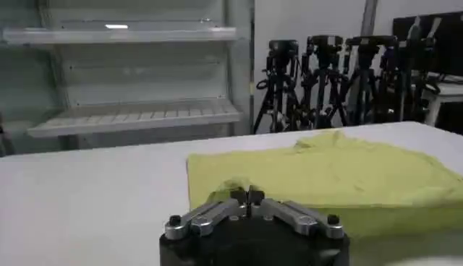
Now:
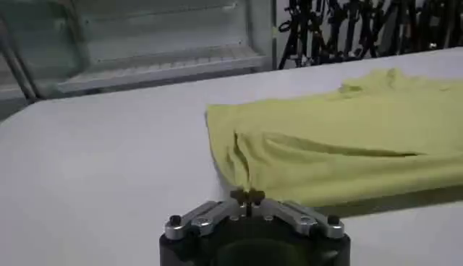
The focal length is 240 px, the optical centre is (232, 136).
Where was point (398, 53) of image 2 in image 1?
[362, 115]
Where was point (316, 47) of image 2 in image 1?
[290, 106]
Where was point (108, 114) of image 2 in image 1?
[80, 176]
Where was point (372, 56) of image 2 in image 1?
[339, 116]
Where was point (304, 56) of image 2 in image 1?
[279, 112]
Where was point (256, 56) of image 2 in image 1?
[234, 112]
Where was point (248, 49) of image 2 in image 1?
[227, 104]
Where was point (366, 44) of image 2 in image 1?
[335, 104]
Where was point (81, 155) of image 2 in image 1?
[43, 230]
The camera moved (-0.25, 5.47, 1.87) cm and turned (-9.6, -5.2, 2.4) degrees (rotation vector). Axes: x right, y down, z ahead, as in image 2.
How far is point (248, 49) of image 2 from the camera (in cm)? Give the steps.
Same point in image 1: (227, 104)
Lens distortion: small
Without the rotation = (227, 104) rotated by (9.6, 5.2, -2.4) degrees = (247, 61)
Parallax in y = 61 − 49 = 12 px
Pixels from centre = 61 − 136 = -75 px
Depth = (focal length × move down − pixels from centre × move ahead) / parallax = (240 × 5.47 − (-75) × 1.87) / 12 = (1312.8 − (-140.25)) / 12 = 1453.05 / 12 = 121.1 cm
